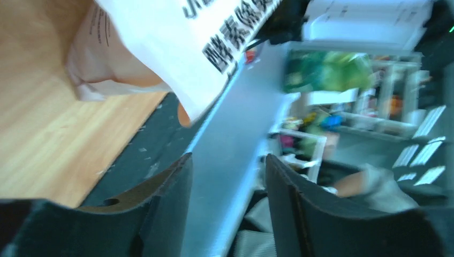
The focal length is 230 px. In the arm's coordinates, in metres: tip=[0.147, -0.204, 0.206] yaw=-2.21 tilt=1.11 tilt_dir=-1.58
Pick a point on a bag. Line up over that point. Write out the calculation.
Bag: at (153, 45)
Where the gripper would land: (67, 111)
Gap right in the image ≈ -0.030 m (measured in the arm's xy plane; from this camera angle, the point appears right of the landing spot)
Gap up in the image ≈ 0.067 m
Image right, in the arm's axes = (cos(yaw), sin(yaw)) = (cos(-2.21), sin(-2.21)) = (-0.597, -0.803)
Image up, in the arm's axes = (-sin(yaw), cos(yaw)) = (0.803, -0.597)
Move = gap right × image right + gap up × image up = -0.030 × (-0.597, -0.803) + 0.067 × (0.803, -0.597) = (0.072, -0.016) m
New position = tip + move = (0.147, -0.204) + (0.072, -0.016) = (0.219, -0.220) m
Length of the move = √(0.072² + (-0.016)²) = 0.074 m
Already lined up (within 0.02 m)? 0.074 ≥ 0.02, so no
